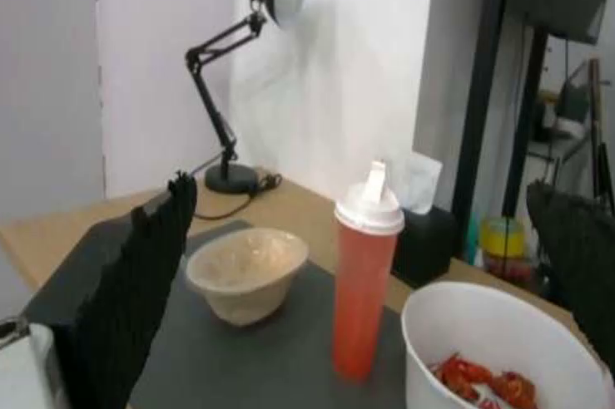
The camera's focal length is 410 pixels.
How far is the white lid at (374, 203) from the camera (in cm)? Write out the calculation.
Physical size ≈ 7.6 cm
Edge pixels: (354, 185), (402, 227)
Apparent size = √((402 − 354)² + (227 − 185)²) = 64 px
Depth = focal length × physical size / apparent size = 410 × 7.6 / 64 = 48.7 cm
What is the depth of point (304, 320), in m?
0.638
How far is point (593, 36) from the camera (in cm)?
138.7
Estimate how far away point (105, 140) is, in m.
1.304
